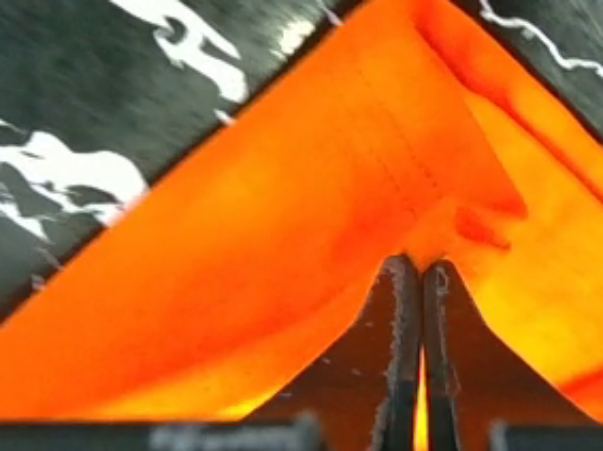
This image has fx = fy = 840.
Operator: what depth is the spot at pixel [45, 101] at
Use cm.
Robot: ~21.2 centimeters
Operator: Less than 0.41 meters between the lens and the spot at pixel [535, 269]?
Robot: Yes
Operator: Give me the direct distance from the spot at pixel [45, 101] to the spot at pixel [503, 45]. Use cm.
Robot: ~11.1 centimeters
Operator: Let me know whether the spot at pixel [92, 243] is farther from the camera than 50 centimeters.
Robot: No
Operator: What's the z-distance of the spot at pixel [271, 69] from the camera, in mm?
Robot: ~194 millimeters
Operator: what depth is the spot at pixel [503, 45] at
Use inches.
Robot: ~7.0 inches
